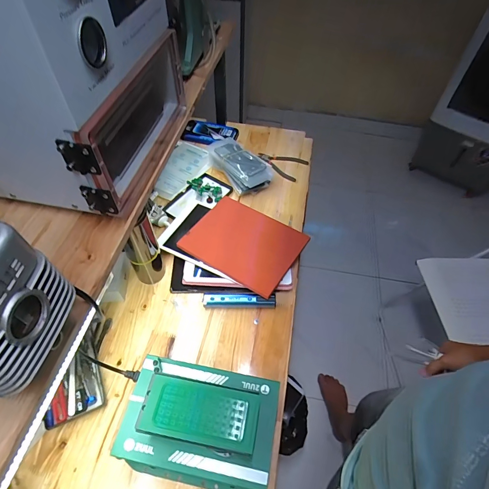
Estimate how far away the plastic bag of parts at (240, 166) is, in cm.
93.6
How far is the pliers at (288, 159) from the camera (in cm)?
99.3
